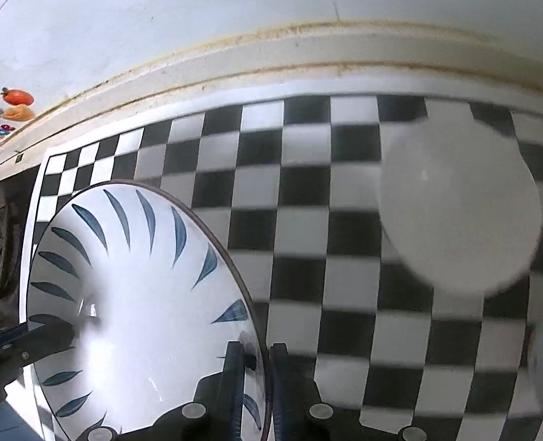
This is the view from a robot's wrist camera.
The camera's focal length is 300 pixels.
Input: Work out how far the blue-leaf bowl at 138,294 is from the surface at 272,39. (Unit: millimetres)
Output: 237
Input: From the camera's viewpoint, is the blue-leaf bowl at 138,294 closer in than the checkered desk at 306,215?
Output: yes
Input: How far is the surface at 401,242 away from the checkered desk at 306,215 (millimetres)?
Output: 77
